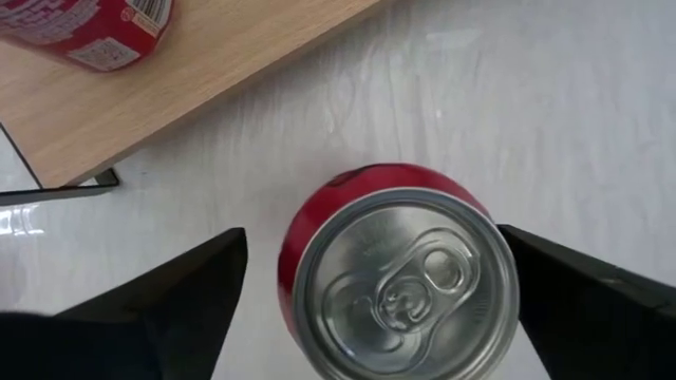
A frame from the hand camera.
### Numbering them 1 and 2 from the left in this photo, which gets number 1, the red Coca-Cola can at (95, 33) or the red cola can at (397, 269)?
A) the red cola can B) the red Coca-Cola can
B

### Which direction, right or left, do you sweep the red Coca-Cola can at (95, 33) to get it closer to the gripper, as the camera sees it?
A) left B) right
B

